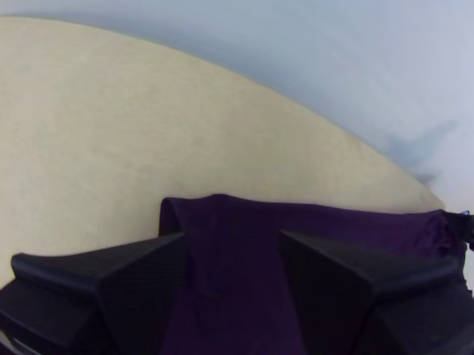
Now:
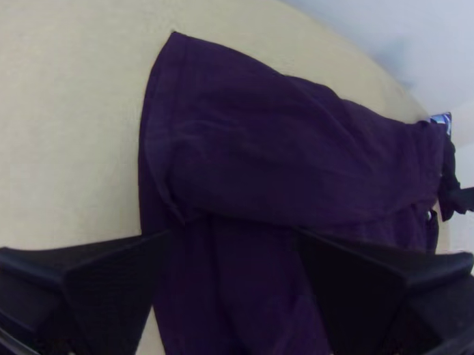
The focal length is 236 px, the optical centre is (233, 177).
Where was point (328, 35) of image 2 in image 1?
[363, 154]
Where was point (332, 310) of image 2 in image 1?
on the gripper
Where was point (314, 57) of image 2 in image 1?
[346, 200]
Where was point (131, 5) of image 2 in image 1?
[119, 149]
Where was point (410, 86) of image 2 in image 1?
[432, 177]
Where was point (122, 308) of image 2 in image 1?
on the gripper
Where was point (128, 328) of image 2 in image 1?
on the gripper
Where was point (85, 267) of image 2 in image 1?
on the gripper
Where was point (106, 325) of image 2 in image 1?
on the gripper
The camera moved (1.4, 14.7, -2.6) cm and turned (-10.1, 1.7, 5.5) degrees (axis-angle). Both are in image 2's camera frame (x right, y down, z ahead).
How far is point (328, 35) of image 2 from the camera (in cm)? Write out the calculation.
Same point in image 1: (363, 154)
Lens distortion: too large to triangulate
Depth by eye: about 35.0 cm
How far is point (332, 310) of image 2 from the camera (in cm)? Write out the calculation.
Same point in image 1: it moves with the camera, so can't triangulate
Depth by eye: about 7.5 cm
